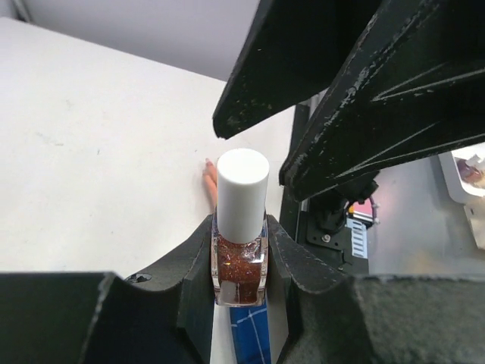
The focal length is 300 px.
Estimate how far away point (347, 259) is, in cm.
51.1
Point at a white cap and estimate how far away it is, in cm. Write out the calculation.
Pixel: (243, 168)
Opposite edges: (217, 196), (265, 196)
Apparent size = 265 - 217 = 48 px
Real size ≈ 1.5 cm
Depth = focal length × real size / apparent size = 300 × 1.5 / 48 = 9.4 cm
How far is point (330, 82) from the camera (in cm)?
15.4
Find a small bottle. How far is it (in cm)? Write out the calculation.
Pixel: (470, 174)
Opposite edges: (468, 159), (474, 182)
Apparent size = √((474 - 468)² + (182 - 159)²) = 24 px
Real size ≈ 5.1 cm
Depth = focal length × real size / apparent size = 300 × 5.1 / 24 = 63.8 cm
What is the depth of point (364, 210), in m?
0.571
